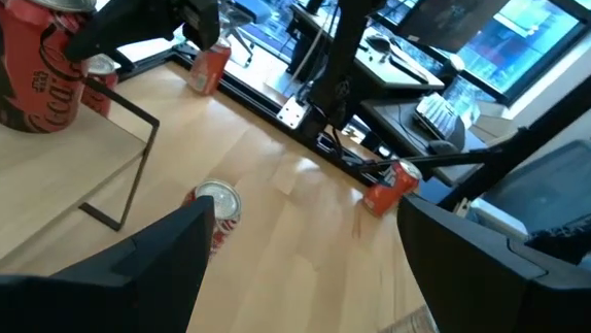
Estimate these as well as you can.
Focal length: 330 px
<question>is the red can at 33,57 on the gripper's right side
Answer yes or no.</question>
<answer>no</answer>
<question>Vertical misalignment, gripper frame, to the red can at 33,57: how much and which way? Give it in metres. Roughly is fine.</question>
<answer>0.04 m up</answer>
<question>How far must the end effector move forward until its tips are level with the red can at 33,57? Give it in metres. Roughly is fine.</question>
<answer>0.15 m</answer>
